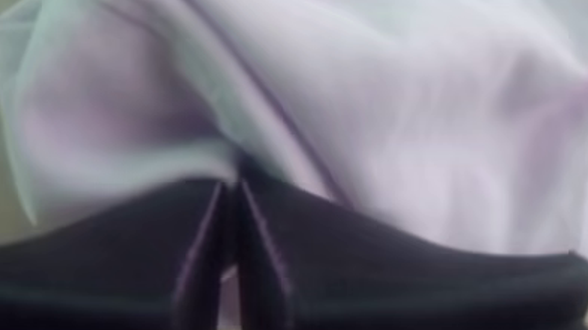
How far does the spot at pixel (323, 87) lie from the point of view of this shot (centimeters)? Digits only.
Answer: 10.1
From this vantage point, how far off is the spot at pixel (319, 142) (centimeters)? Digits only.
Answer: 10.5
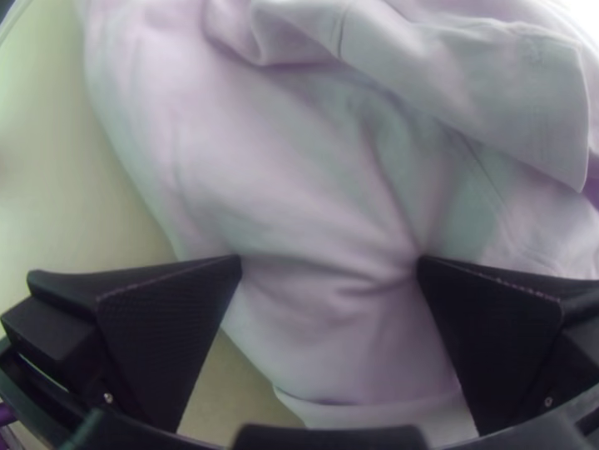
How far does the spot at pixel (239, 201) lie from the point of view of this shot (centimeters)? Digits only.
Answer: 9.6
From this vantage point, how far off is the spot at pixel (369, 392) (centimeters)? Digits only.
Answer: 9.8
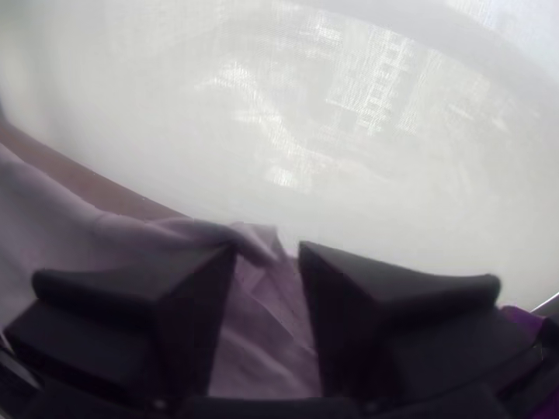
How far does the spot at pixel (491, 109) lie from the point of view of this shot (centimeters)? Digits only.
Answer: 24.3
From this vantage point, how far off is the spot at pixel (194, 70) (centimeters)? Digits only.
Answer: 33.8
